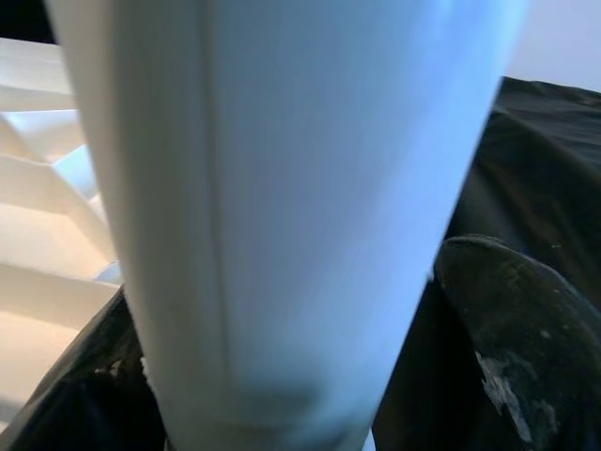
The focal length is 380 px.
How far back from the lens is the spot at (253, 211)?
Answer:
2.0 in.
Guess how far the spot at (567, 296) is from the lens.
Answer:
2.4 in.
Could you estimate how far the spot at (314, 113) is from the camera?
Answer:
1.9 in.
